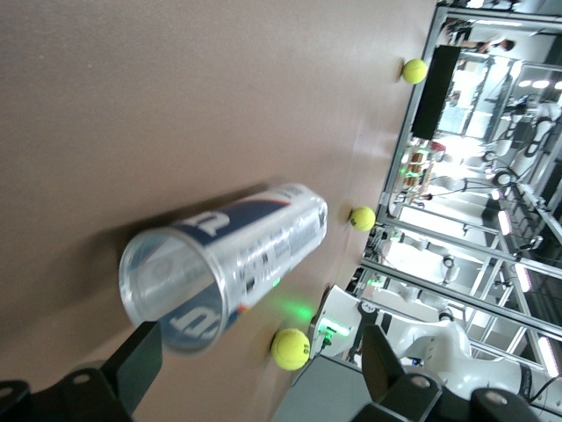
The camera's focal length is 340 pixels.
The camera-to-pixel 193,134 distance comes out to 8.9 inches.
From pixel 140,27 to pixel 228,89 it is 3.4 inches.
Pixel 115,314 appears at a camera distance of 8.2 inches.
